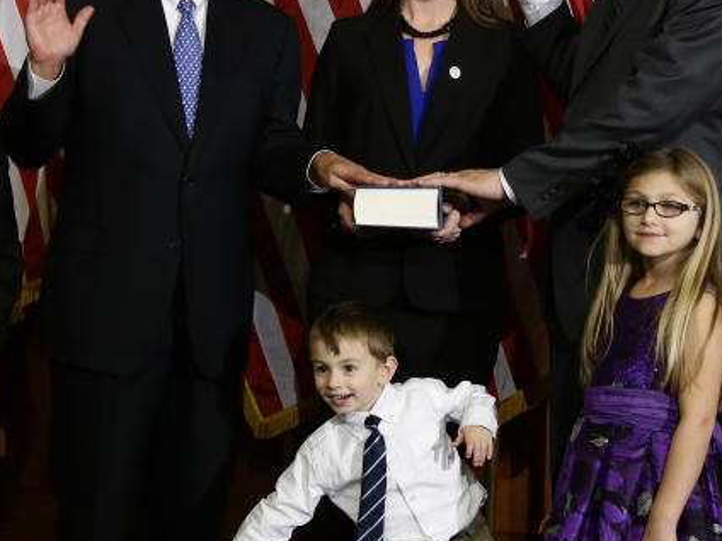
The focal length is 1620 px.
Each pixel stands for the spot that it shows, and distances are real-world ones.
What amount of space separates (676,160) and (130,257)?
1237 millimetres

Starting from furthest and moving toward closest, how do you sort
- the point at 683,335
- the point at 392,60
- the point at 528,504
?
the point at 528,504 → the point at 392,60 → the point at 683,335

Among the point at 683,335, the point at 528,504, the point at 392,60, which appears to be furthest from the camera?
the point at 528,504

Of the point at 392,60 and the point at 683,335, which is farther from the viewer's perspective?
the point at 392,60

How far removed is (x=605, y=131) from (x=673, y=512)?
0.81 m

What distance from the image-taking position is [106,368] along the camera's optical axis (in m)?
3.65

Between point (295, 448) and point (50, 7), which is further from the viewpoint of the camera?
point (295, 448)

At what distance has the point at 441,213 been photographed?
11.5ft

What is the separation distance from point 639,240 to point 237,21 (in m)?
1.15

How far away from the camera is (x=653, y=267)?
11.0 feet

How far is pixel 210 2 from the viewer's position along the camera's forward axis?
383 cm

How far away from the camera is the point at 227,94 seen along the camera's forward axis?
3.78 metres

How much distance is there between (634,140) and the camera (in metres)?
3.41

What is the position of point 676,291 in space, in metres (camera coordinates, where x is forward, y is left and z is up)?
(3.24, -0.63, -0.04)

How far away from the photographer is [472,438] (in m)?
3.48

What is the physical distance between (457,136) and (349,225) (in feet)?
1.12

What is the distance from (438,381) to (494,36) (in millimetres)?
834

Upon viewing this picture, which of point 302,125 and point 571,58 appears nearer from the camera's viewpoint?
point 571,58

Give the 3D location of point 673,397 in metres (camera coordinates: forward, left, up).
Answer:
(3.26, -0.63, -0.25)

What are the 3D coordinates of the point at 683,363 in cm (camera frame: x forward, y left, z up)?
(323, -64, -18)

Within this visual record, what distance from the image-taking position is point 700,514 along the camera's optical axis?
3.27m

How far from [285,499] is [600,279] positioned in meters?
0.83

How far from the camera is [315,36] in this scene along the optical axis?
456cm
